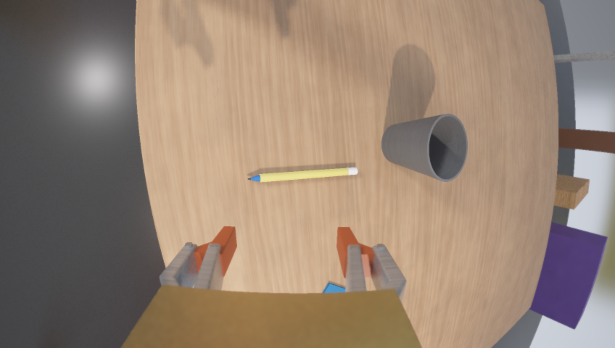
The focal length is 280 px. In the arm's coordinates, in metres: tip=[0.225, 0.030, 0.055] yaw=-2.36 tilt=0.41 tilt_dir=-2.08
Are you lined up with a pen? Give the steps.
Pen: at (304, 175)
Where the gripper would land: (241, 192)
Gap right in the image: about 0.073 m
Gap up in the image: about 0.017 m
Image right, in the arm's axes = (cos(yaw), sin(yaw)) = (cos(-2.36), sin(-2.36)) = (-0.710, -0.704)
Image up, in the arm's axes = (-sin(yaw), cos(yaw)) = (0.704, -0.710)
Move = gap right * image right + gap up * image up = 0.073 * (-0.710, -0.704) + 0.017 * (0.704, -0.710) = (-0.040, -0.063) m
Goal = tip + move = (0.225, 0.030) + (-0.040, -0.063) = (0.185, -0.033) m
Length of the move = sqrt((-0.040)^2 + (-0.063)^2) = 0.075 m
Lined up (within 0.02 m)? 0.075 >= 0.02, so no
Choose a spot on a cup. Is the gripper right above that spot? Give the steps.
Cup: at (415, 145)
Where the gripper would land: (241, 192)
Gap right in the image: about 0.188 m
Gap up in the image: about 0.056 m
Image right, in the arm's axes = (cos(yaw), sin(yaw)) = (cos(-2.36), sin(-2.36)) = (-0.710, -0.704)
Image up, in the arm's axes = (-sin(yaw), cos(yaw)) = (0.704, -0.710)
Move = gap right * image right + gap up * image up = 0.188 * (-0.710, -0.704) + 0.056 * (0.704, -0.710) = (-0.094, -0.172) m
Goal = tip + move = (0.225, 0.030) + (-0.094, -0.172) = (0.131, -0.142) m
Length of the move = sqrt((-0.094)^2 + (-0.172)^2) = 0.196 m
Lined up (within 0.02 m)? 0.196 >= 0.02, so no
